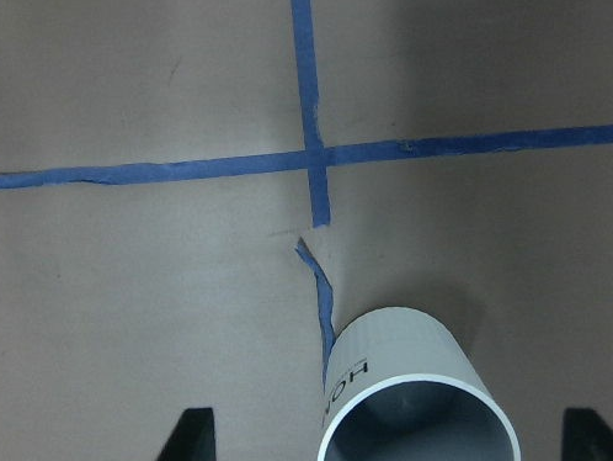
please estimate depth for the white cylindrical cup at x=416, y=436
In inches, please.

Roughly 12 inches.

Report the point-to-point distance between pixel x=499, y=187 and the white cylindrical cup at x=416, y=436. In inches, please.

Roughly 6 inches in a straight line.

Distance of pixel x=376, y=292 from the lens in inches?

Approximately 12 inches.

camera to pixel x=315, y=175 distance pls
In inches, please.

12 inches, roughly.

Looking at this photo, what's the depth of pixel x=571, y=382 in inches?

It's about 13 inches away.

camera to pixel x=296, y=115 distance pls
In inches, please.

It's 12 inches away.

distance camera pixel x=296, y=369
In inches, please.

13 inches or so.

How far apart, point to point, are pixel x=376, y=292 and pixel x=296, y=115 in inches?

I'd say 4 inches.

